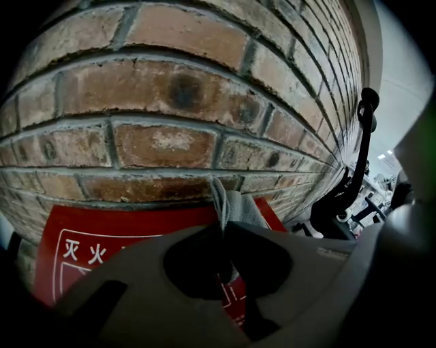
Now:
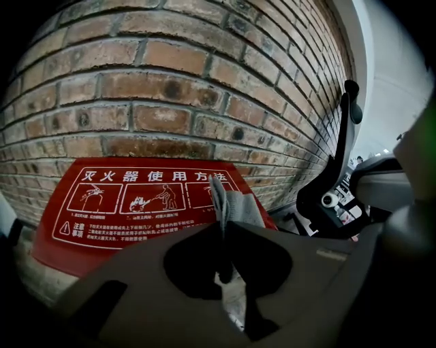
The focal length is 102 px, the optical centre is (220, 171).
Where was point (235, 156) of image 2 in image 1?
[264, 185]
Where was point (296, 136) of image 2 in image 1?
[321, 152]
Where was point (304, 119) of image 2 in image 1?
[331, 134]
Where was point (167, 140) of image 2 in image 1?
[177, 178]
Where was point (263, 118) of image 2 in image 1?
[300, 138]
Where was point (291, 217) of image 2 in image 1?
[301, 227]
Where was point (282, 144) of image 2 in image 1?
[309, 163]
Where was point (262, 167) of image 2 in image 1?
[286, 189]
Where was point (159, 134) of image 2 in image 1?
[163, 171]
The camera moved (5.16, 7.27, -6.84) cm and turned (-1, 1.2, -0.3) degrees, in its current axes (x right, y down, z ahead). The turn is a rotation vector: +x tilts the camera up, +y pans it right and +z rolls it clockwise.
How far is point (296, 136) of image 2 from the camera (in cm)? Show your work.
Match in image 1: (321, 152)
Lens distortion: too large to triangulate
Estimated depth ≈ 35.4 cm
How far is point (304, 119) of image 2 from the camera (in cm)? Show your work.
Match in image 1: (331, 134)
Lens distortion: too large to triangulate
Estimated depth ≈ 31.7 cm
